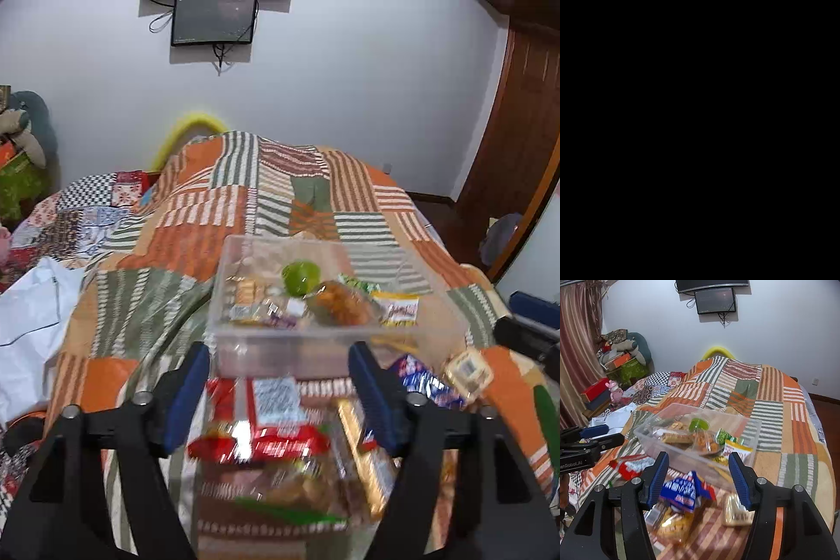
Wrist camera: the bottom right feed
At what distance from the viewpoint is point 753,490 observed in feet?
0.23

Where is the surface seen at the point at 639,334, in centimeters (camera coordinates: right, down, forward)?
(-79.4, -114.3, 136.1)

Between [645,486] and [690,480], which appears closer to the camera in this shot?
[645,486]

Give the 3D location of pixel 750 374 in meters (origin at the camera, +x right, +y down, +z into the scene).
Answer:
(0.259, -0.235, 0.619)

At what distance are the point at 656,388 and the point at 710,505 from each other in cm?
96.6

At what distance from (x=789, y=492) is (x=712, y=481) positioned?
0.19 metres

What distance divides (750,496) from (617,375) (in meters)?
1.76

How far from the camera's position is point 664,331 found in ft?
4.36

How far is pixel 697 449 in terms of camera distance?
27.2 cm

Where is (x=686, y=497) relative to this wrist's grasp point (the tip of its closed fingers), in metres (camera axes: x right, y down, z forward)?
(-0.017, 0.065, 0.031)

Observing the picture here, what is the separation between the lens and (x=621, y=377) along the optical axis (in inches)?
53.72

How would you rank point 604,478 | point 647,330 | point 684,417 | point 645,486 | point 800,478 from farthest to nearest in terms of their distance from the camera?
point 647,330, point 684,417, point 604,478, point 800,478, point 645,486

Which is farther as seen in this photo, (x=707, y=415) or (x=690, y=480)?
(x=707, y=415)

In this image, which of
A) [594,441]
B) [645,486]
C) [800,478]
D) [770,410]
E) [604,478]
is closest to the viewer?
[645,486]

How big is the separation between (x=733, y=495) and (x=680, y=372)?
973mm

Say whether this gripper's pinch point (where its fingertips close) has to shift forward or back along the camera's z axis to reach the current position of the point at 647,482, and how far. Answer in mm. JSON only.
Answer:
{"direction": "back", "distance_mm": 53}

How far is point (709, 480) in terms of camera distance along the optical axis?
236mm

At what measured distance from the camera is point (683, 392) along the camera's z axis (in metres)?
0.57

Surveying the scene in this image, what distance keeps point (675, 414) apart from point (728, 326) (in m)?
1.27

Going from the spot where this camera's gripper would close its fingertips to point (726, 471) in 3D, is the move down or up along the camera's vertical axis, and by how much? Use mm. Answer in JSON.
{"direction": "down", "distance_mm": 41}

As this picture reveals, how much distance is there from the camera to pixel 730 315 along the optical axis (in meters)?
1.04

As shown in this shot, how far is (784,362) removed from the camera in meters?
1.19

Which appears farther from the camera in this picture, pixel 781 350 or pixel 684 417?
pixel 781 350

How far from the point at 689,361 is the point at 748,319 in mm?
883

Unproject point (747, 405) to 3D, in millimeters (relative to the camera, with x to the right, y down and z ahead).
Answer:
(198, -61, 522)

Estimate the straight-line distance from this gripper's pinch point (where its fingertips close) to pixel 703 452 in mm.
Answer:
141

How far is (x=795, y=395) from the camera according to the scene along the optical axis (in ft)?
1.53
